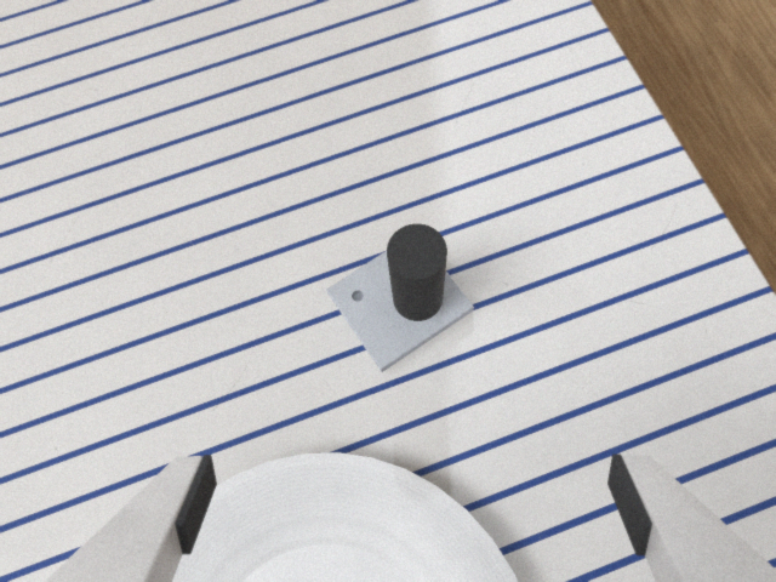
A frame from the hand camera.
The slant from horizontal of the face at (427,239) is 0 degrees.
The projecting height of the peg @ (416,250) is 2.5 in.
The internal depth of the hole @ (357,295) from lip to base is 0.2 in.
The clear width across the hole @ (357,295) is 0.3 in.
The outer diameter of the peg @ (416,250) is 1.1 in.
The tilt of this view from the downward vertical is 20 degrees.
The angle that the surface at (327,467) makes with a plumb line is 77 degrees.
